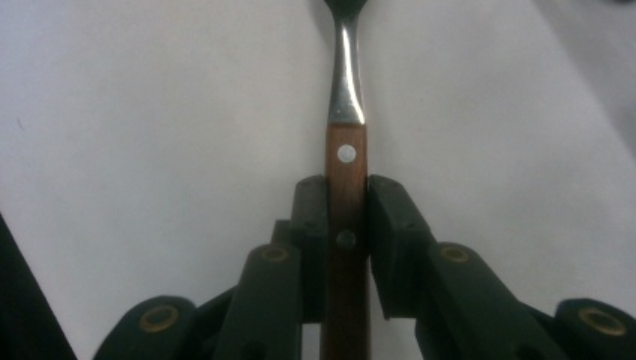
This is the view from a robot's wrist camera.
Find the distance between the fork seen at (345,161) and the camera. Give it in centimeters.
Close to 9.2 cm.
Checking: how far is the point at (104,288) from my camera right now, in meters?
The point at (104,288) sits about 0.122 m away.
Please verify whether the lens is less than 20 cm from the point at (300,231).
Yep
